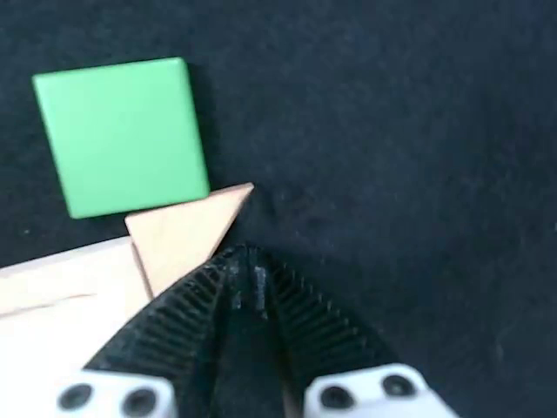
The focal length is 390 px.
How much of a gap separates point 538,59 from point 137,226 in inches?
5.62

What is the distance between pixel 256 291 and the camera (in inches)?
4.68

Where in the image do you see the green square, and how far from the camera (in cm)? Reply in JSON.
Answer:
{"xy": [123, 134], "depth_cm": 11.6}

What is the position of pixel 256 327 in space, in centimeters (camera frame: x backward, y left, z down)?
(-14.2, 0.6, 4.5)

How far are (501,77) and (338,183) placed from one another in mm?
64

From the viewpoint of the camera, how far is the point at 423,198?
0.14m

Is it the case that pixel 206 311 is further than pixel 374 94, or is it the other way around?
pixel 374 94

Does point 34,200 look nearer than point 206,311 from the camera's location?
No

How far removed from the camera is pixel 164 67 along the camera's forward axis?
0.11 metres

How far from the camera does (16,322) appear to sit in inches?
5.16

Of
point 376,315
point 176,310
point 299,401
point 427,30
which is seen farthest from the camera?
point 376,315

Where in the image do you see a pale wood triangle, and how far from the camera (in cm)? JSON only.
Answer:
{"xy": [187, 228], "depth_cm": 12.8}

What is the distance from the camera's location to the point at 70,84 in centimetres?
11.1

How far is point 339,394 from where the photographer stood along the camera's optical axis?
3.02 inches

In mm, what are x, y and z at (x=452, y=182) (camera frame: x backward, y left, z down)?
(-138, -63, -7)

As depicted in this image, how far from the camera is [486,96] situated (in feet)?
0.43

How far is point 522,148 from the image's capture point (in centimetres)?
13.8

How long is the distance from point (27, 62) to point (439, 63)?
127mm

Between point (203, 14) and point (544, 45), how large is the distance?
11.2cm
